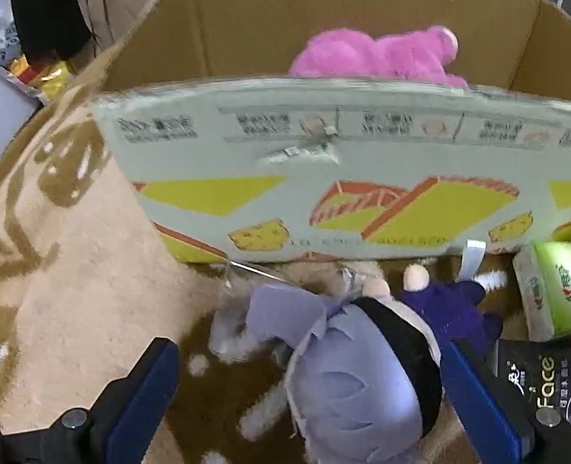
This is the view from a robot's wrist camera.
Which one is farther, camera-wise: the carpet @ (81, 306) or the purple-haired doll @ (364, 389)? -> the carpet
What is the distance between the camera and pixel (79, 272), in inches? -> 8.1 inches
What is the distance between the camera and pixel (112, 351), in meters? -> 0.177 meters
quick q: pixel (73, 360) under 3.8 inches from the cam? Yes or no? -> no
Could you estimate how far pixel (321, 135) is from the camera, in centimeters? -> 11.5 centimeters
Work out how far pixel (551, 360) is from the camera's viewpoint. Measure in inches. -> 5.3 inches
